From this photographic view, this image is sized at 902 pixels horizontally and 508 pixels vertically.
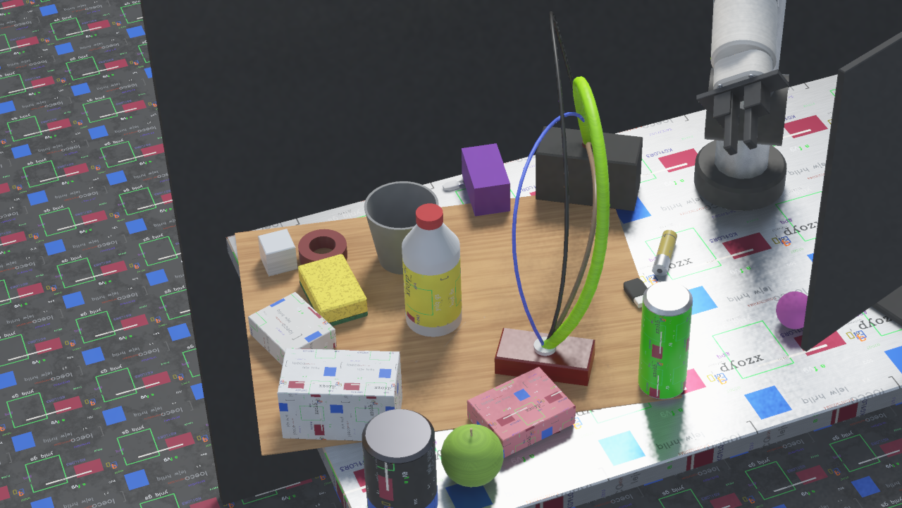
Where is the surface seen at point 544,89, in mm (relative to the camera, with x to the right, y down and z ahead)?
(134, -236, 2728)

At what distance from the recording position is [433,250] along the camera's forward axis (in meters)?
2.10

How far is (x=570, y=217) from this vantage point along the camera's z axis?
7.614 ft

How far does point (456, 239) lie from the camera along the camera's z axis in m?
2.12

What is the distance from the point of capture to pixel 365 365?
2039 mm

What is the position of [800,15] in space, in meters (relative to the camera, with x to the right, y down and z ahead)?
(0.520, -0.353, 2.824)

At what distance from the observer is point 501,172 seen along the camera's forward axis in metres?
2.32

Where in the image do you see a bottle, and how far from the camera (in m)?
(432, 274), 2.108 m

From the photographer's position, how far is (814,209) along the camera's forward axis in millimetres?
2322

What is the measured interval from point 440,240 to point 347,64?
547 mm

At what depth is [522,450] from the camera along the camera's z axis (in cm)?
204.0

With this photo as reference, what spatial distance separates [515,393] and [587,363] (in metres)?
0.09

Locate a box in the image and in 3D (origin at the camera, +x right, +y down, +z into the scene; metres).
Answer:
(523, 410), at (0.078, 0.168, 2.042)

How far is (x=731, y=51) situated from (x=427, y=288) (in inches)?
17.87

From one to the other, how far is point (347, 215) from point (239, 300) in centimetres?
47.9

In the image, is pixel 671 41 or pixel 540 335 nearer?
pixel 540 335

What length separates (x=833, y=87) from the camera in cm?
250.6

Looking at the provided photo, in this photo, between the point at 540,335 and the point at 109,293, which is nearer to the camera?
the point at 540,335
